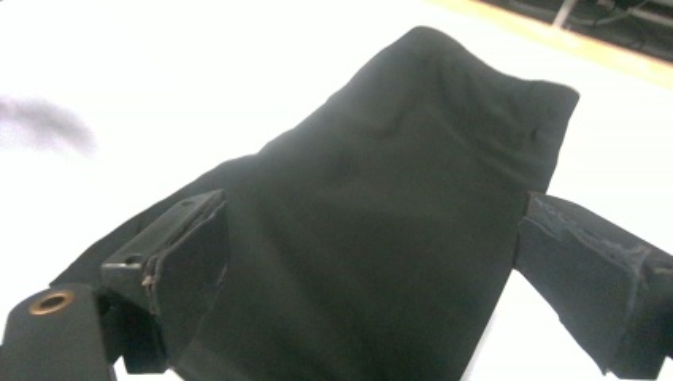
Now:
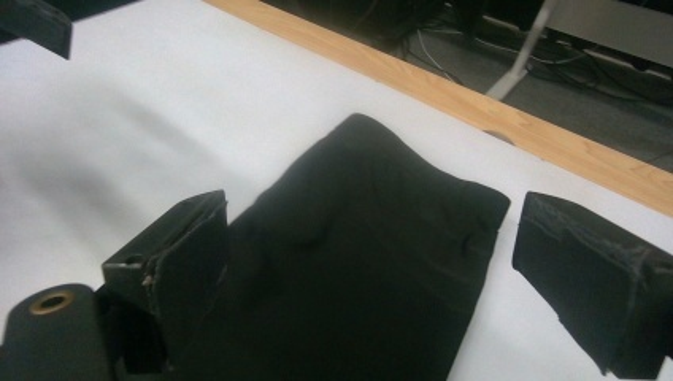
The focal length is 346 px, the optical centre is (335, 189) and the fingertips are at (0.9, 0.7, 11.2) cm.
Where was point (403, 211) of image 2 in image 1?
[471, 107]
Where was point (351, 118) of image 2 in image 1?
[415, 30]
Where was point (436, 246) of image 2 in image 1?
[506, 136]
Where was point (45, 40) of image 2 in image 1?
out of view
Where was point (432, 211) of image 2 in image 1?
[500, 107]
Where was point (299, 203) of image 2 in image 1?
[371, 100]
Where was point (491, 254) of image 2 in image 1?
[561, 142]
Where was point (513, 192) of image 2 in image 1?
[581, 85]
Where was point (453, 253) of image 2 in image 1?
[523, 141]
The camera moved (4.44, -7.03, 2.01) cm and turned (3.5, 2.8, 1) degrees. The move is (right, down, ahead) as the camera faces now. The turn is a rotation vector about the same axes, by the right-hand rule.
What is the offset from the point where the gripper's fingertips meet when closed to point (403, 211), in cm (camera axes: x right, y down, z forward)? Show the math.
Match in image 1: (471, 107)
Lens distortion: small
With the camera's turn undone = (471, 107) rotated by (-3.5, -2.8, -1) degrees = (449, 128)
Disparity in y = 128 − 211 = -83 px
Pixels from centre = 128 − 189 = -61 px
Depth = (focal length × move down − pixels from centre × move ahead) / disparity = (346 × (-7.03) − (-61) × 2.01) / (-83) = (-2432.38 − (-122.61)) / (-83) = -2309.77 / (-83) = 27.8 cm
Right of the camera = (x − centre x) × depth / focal length = (403 − 335) × 27.8 / 346 = 5.5 cm
Down from the camera = (y − centre y) × depth / focal length = (211 − 189) × 27.8 / 346 = 1.8 cm
From the fingertips = (right, down, depth) − fingertips = (5.5, 1.8, 27.8) − (0.9, 0.7, 11.2) = (4.6, 1.1, 16.6) cm
Between the fingers? no
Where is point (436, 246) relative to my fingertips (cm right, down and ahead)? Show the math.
Match in image 1: (506, 136)
Lens distortion: small
With the camera's turn undone = (506, 136) rotated by (-3.5, -2.8, -1) degrees = (484, 156)
Disparity in y = 156 − 246 = -90 px
Pixels from centre = 156 − 189 = -33 px
Depth = (focal length × move down − pixels from centre × move ahead) / disparity = (346 × (-7.03) − (-33) × 2.01) / (-90) = (-2432.38 − (-66.33)) / (-90) = -2366.05 / (-90) = 26.3 cm
Right of the camera = (x − centre x) × depth / focal length = (436 − 335) × 26.3 / 346 = 7.7 cm
Down from the camera = (y − centre y) × depth / focal length = (246 − 189) × 26.3 / 346 = 4.3 cm
From the fingertips = (right, down, depth) − fingertips = (7.7, 4.3, 26.3) − (0.9, 0.7, 11.2) = (6.8, 3.6, 15.1) cm
Between the fingers? no
